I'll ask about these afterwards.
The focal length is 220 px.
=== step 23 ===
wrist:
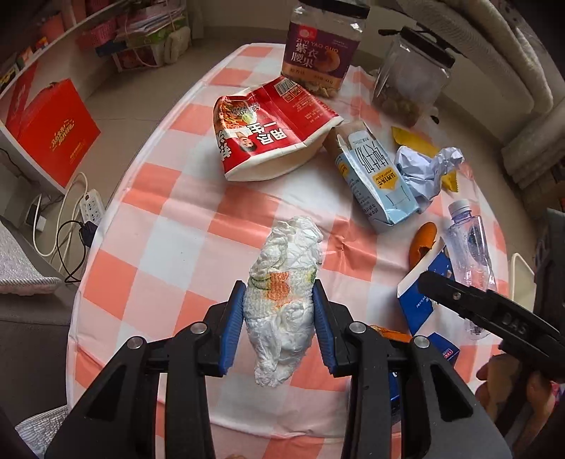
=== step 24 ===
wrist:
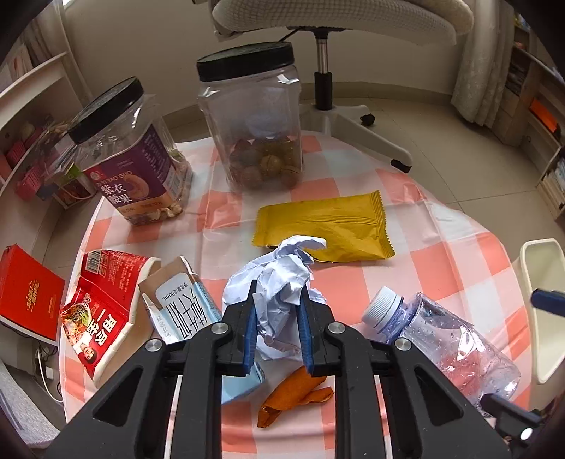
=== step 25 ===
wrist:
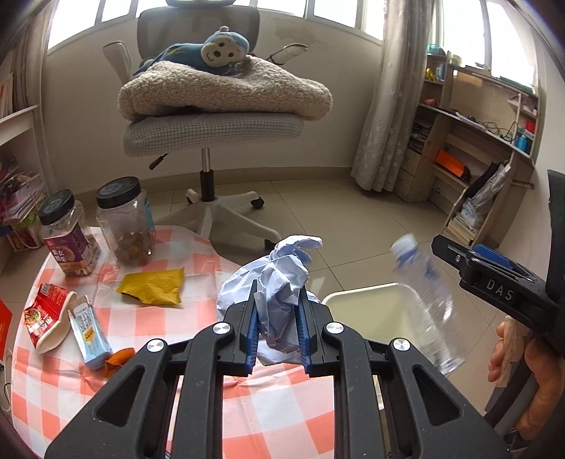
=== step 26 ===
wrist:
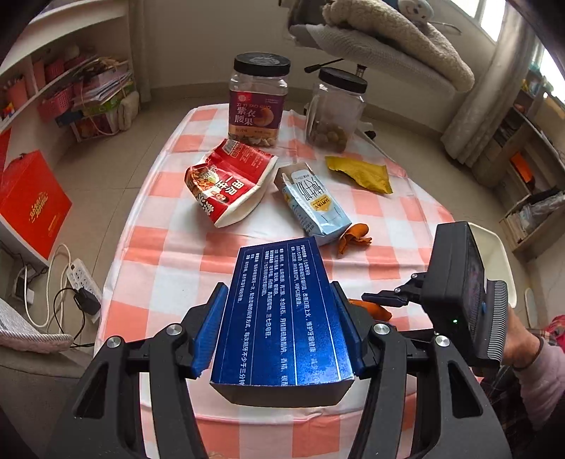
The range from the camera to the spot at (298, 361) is 7.0cm.
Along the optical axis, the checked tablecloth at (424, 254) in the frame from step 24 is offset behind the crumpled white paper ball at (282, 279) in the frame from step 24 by 8.3cm.
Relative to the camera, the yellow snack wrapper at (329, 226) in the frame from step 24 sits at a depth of 19.6cm.
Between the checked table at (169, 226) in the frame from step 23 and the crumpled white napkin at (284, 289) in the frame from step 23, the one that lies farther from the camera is the checked table.
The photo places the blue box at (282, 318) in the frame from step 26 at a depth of 9.3cm.
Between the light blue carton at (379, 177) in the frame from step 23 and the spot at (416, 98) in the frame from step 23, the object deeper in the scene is the spot at (416, 98) in the frame from step 23.
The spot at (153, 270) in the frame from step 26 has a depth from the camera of 23.8cm.
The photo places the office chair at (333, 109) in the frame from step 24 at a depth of 54.1cm.
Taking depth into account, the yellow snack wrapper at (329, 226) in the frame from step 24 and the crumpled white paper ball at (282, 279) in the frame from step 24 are 10.9cm apart.
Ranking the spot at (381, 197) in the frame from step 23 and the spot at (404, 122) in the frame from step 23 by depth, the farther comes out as the spot at (404, 122) in the frame from step 23.
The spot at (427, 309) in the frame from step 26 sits 10.4cm from the camera.
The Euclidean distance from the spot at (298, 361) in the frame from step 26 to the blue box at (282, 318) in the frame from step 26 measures 2.5cm.
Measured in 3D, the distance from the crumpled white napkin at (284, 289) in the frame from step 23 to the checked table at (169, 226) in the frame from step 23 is 14.7cm.
